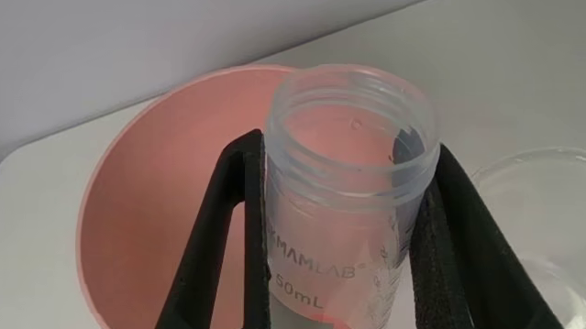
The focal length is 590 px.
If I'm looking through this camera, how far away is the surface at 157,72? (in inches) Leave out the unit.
14.8

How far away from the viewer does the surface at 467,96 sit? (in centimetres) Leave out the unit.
35.2

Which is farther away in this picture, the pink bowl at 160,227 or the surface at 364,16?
surface at 364,16

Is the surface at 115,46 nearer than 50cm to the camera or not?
Yes

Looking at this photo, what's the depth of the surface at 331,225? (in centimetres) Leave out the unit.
10.7

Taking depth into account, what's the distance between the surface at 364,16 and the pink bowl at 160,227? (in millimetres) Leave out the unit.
189

